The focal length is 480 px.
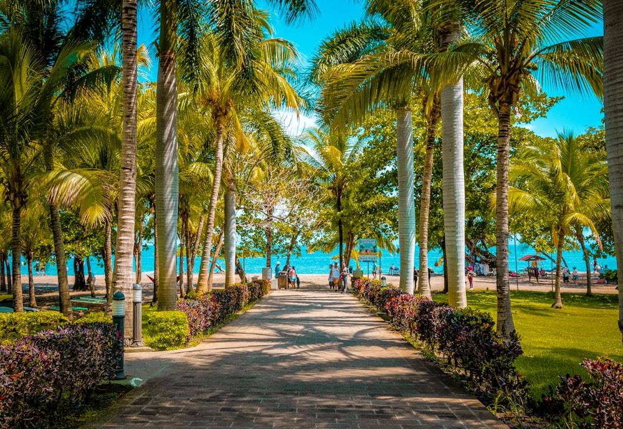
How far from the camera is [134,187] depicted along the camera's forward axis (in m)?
9.57

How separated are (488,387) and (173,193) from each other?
7686mm

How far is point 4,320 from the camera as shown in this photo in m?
10.4

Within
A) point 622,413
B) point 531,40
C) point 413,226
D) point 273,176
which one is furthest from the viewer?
point 273,176

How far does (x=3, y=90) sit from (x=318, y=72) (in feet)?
34.9

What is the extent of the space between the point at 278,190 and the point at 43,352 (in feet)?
68.2

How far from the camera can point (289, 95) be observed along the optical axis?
1547cm

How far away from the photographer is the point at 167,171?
1084cm

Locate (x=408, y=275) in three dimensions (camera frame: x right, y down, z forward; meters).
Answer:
(3.21, 2.00, 15.73)

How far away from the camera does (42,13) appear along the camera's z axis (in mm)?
12984

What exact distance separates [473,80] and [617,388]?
8913 millimetres

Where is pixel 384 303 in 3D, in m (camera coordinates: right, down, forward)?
(2.33, 2.87, 15.35)

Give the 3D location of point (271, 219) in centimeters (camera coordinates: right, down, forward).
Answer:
(-227, 30, 2752)

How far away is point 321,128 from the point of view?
32.4 feet

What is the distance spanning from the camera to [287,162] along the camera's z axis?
2066 centimetres

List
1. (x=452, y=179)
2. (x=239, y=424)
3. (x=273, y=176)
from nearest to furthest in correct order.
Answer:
(x=239, y=424), (x=452, y=179), (x=273, y=176)

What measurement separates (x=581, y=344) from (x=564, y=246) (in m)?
13.9

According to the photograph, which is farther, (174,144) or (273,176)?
(273,176)

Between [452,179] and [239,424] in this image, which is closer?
[239,424]

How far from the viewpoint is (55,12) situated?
1338cm

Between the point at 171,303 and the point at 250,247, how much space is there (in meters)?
22.0

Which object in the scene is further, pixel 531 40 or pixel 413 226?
pixel 413 226

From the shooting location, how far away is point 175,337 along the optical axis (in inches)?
388
